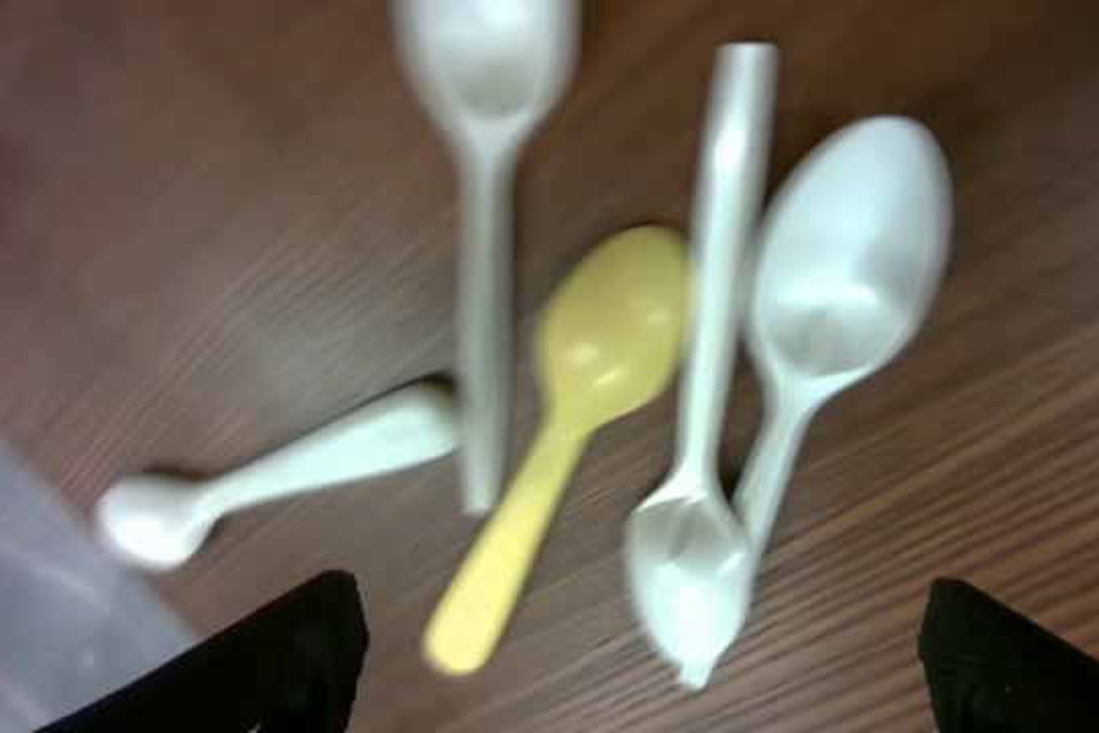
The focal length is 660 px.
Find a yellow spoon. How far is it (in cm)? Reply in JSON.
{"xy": [617, 308], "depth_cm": 15.7}
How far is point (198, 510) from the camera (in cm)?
21.9
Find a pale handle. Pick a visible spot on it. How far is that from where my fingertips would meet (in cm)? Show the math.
Where the fingertips would meet: at (639, 606), depth ~ 9.5 cm
Pale handle: at (469, 622), depth ~ 20.6 cm
Forward = object depth - fingertip depth = 20.6 - 9.5 = 11.1 cm
Right of the fingertips ~ -5.4 cm
Down from the fingertips ~ 4.6 cm
Straight-line distance = sqrt(forward**2 + right**2 + down**2) = sqrt(11.1**2 + (-5.4)**2 + 4.6**2) = 13.2 cm
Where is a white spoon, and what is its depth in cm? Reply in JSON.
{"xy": [487, 49], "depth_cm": 14.8}
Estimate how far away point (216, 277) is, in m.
0.191
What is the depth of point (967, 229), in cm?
14.4
